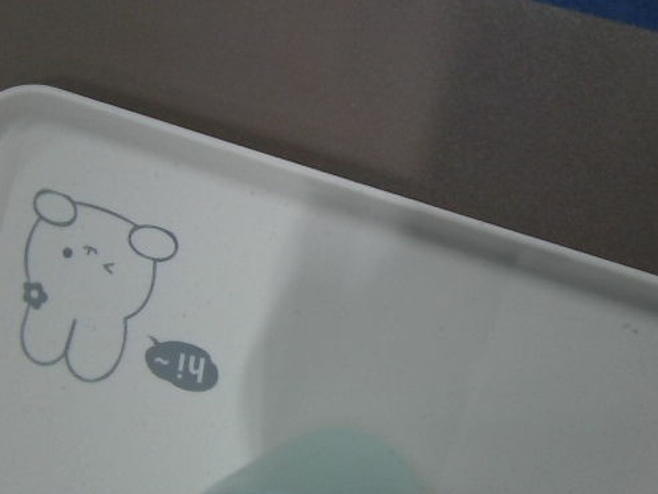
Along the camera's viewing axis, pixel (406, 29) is 206 mm out.
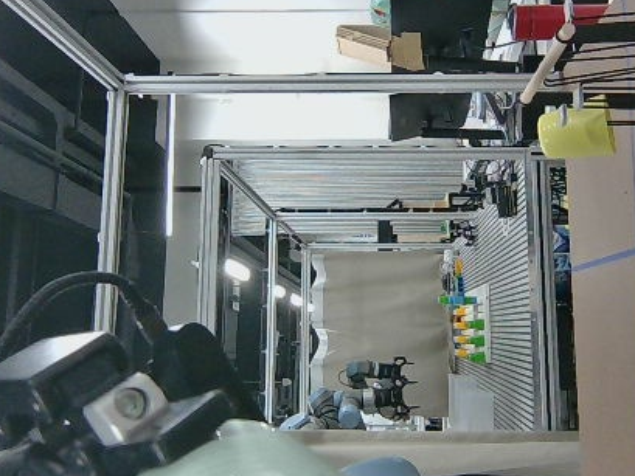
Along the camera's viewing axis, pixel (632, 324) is 1035 mm out.
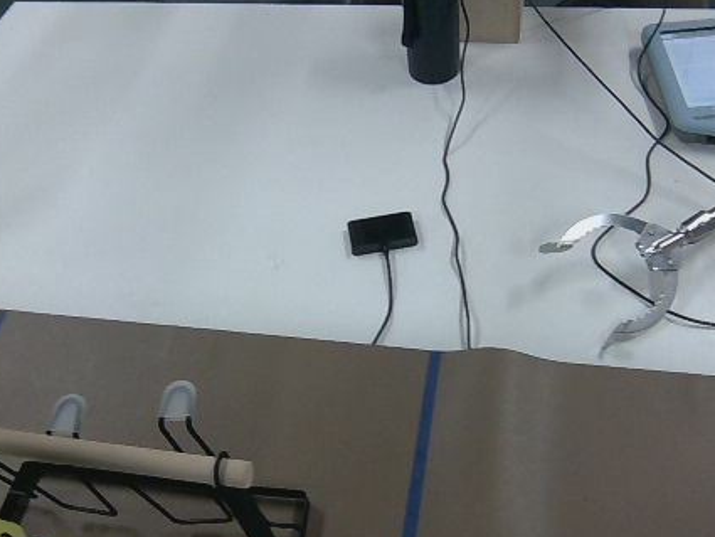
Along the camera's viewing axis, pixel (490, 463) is 566 mm out.
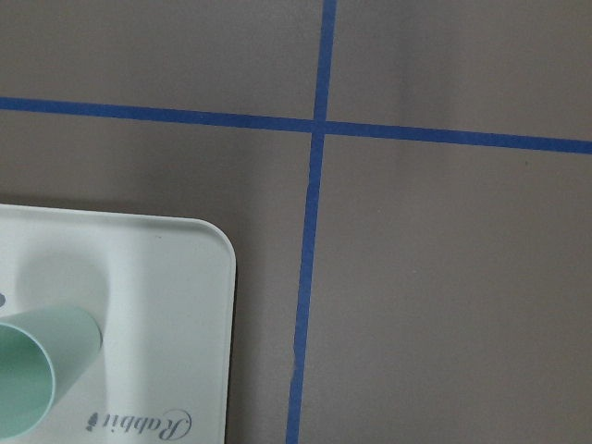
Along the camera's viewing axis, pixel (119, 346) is 351 mm out.
